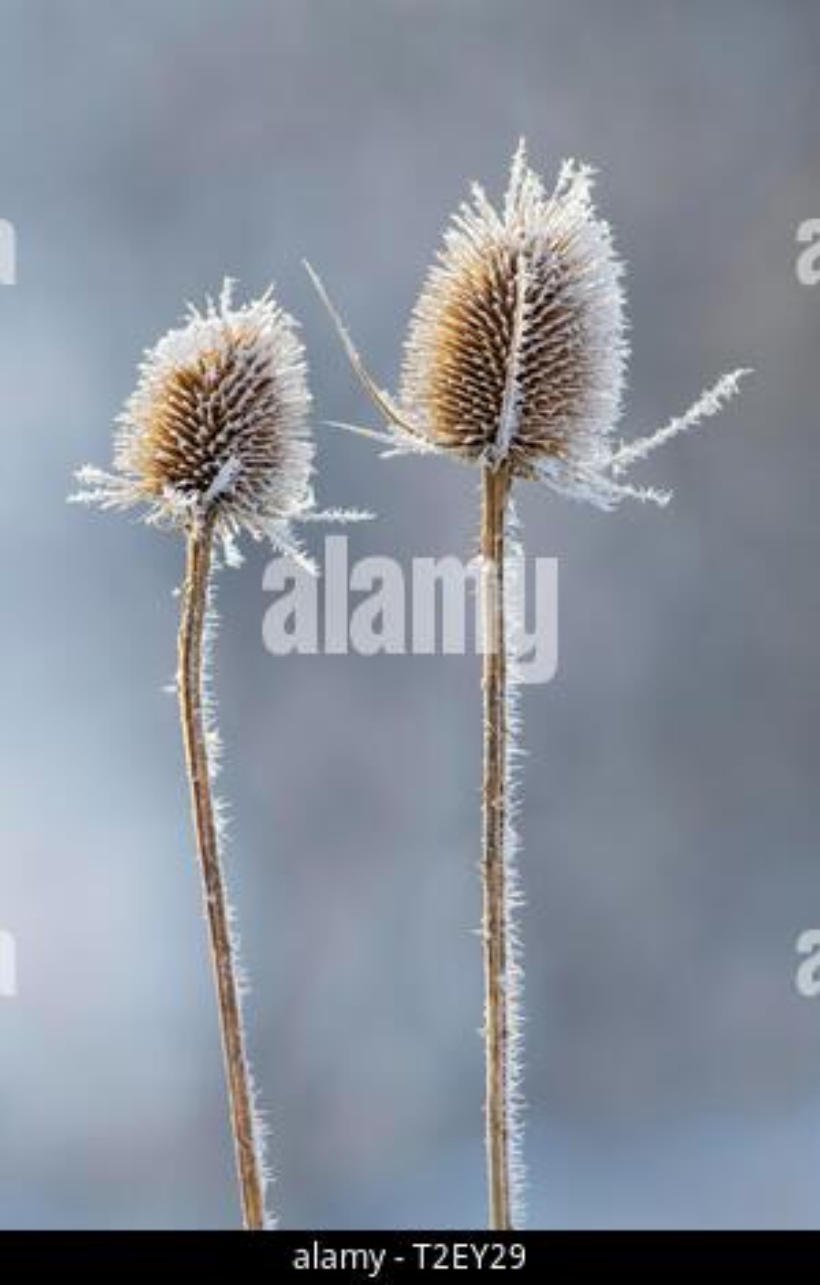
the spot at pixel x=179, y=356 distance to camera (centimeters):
62.3
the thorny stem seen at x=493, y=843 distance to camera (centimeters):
57.3
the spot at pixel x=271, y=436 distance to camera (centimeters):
61.4
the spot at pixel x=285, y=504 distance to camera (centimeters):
62.1
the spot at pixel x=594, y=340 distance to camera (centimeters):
63.1
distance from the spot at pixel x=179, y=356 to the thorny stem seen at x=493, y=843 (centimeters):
15.0
